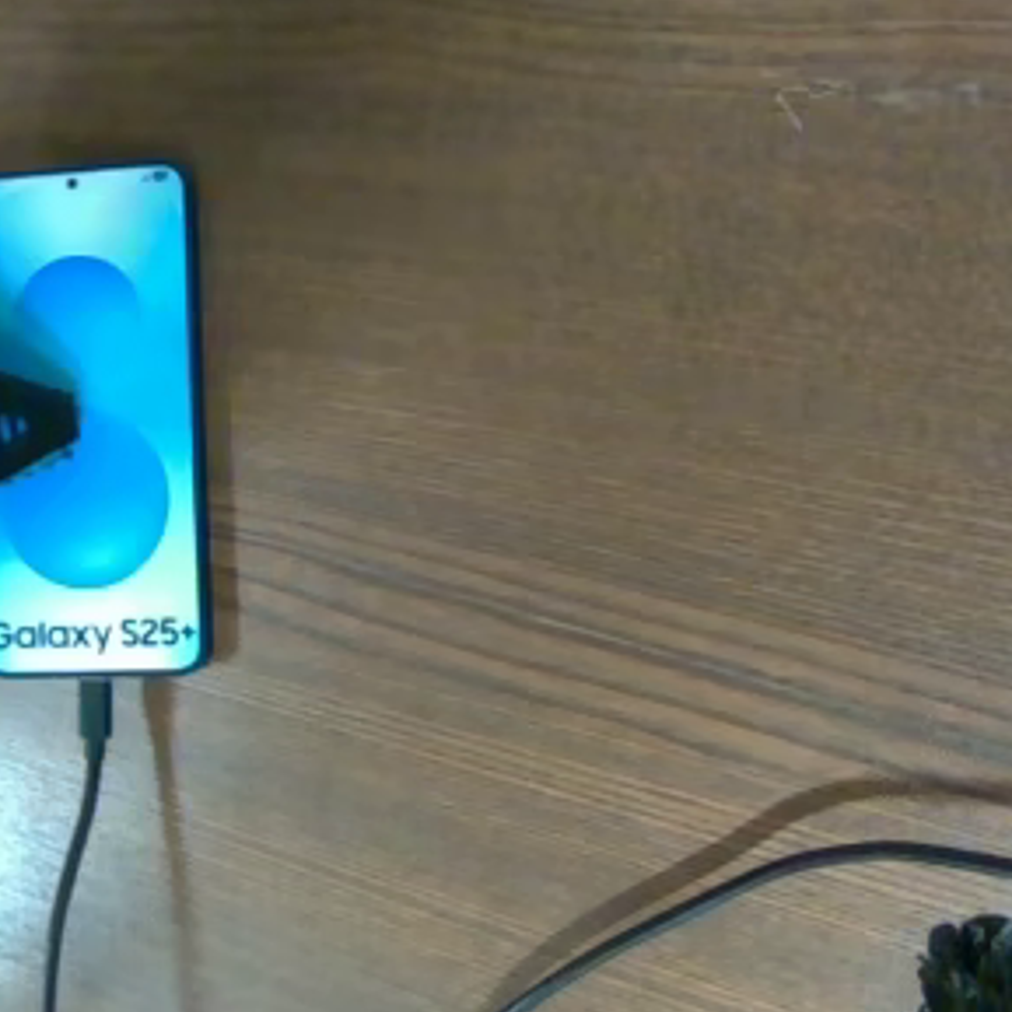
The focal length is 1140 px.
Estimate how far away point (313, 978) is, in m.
0.346
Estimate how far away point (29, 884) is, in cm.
38.8
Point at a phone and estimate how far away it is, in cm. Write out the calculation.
Location: (78, 232)
Edge pixels: (74, 171), (96, 675)
Size in pixels = √((96 − 74)² + (675 − 171)²) = 504 px
Real size ≈ 16.0 cm
Distance = focal length × real size / size in pixels = 1140 × 16.0 / 504 = 36.2 cm
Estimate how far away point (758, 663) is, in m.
0.293
